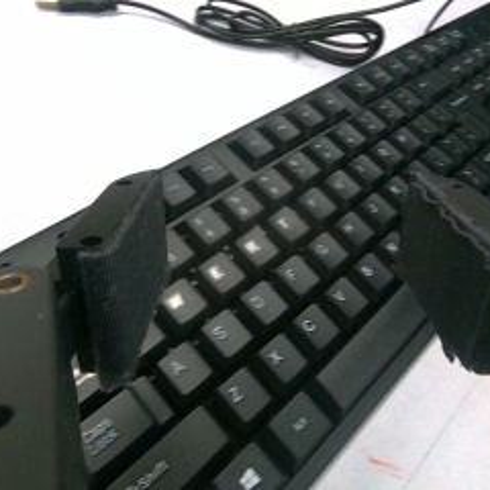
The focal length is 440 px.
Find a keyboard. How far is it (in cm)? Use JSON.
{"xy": [288, 331], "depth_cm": 16.4}
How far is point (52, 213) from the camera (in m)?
0.186
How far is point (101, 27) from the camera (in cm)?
26.2
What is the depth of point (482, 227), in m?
0.084
